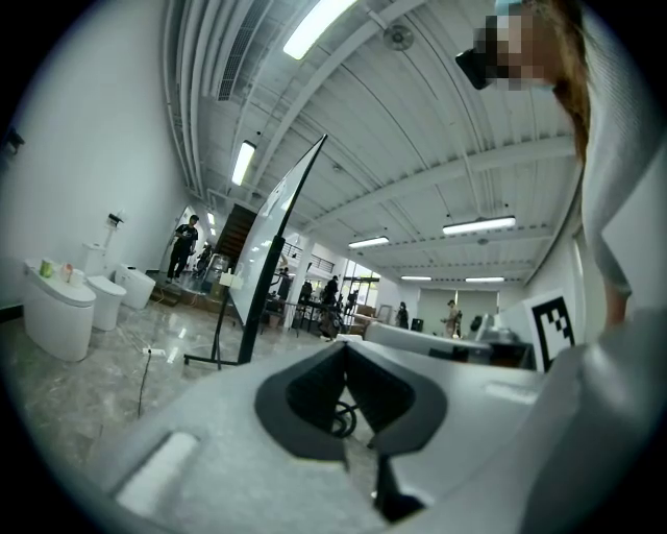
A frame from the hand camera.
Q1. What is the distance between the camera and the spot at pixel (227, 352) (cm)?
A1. 158.4cm

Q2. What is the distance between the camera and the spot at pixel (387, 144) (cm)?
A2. 155.9cm

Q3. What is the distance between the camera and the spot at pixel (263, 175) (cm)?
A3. 254.8cm

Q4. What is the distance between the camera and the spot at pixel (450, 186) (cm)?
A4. 181.9cm

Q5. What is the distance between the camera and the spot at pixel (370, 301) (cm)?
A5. 444.8cm

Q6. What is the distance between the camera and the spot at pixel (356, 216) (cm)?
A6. 327.6cm

